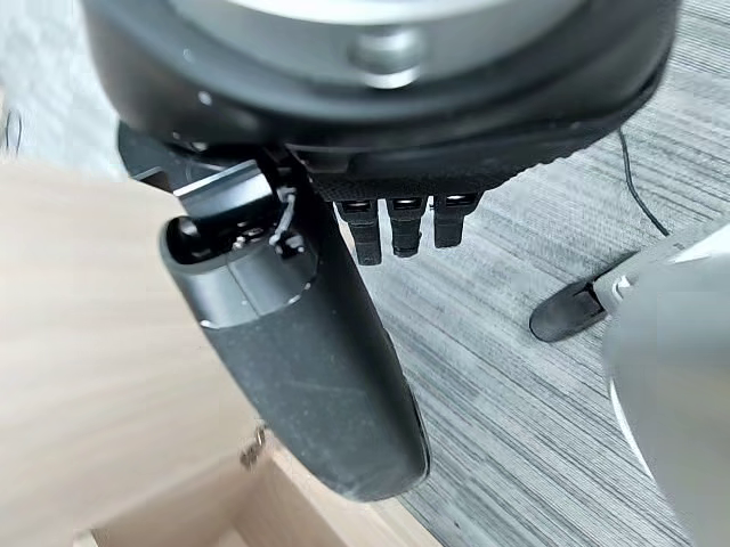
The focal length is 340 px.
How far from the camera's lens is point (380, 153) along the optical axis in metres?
0.058

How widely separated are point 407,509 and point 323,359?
761 mm

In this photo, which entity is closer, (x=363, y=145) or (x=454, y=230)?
(x=363, y=145)

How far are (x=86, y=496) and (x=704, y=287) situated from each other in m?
0.565

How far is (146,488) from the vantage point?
452 millimetres

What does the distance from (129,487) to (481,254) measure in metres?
0.620

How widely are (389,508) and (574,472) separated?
316mm

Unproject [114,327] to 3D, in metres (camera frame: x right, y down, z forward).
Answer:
(-0.241, 0.041, 0.335)

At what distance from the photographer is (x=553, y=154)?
0.062m

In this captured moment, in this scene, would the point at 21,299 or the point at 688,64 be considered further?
the point at 688,64

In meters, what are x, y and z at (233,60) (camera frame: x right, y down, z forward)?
(-0.016, -0.028, 0.044)

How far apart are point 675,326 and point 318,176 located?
7.42 inches

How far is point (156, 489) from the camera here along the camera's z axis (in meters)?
0.468

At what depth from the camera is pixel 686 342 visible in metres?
0.157

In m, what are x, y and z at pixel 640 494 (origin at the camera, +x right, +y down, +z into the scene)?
(0.413, 0.311, 0.512)

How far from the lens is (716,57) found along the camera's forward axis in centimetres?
46.7

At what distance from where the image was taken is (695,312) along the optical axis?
0.505ft

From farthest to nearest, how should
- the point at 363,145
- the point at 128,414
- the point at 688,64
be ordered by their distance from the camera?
the point at 688,64, the point at 128,414, the point at 363,145

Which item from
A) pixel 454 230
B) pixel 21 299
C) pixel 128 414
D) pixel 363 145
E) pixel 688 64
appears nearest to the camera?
pixel 363 145

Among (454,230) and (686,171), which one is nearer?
(454,230)

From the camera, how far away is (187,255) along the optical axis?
0.067 m

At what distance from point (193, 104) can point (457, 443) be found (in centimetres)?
70.6

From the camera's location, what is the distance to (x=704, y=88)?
477 mm
